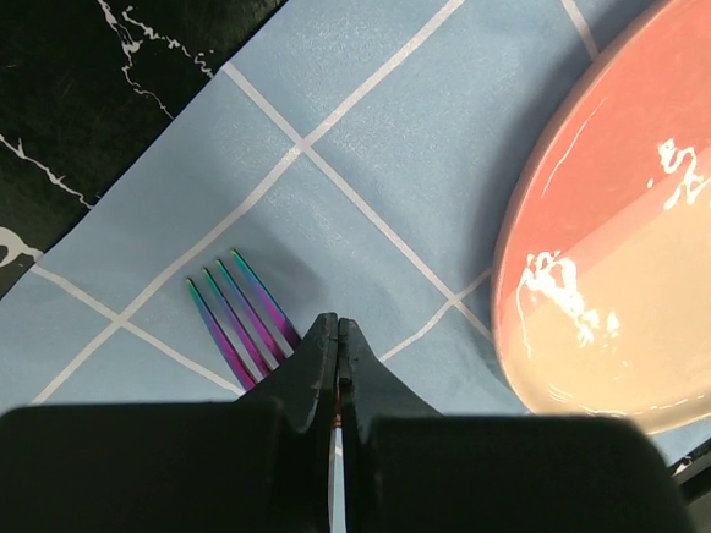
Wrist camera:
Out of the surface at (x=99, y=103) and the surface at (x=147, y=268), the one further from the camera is the surface at (x=147, y=268).
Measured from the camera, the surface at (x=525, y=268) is 0.168 metres away.
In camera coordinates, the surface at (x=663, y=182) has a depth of 0.165 metres.
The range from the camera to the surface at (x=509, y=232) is 0.153 metres.
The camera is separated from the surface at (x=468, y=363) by 0.198 metres.
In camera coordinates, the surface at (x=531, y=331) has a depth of 0.186 metres.
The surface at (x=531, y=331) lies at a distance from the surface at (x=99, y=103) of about 0.164 metres.
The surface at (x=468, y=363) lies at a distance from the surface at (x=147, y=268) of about 0.129 metres.
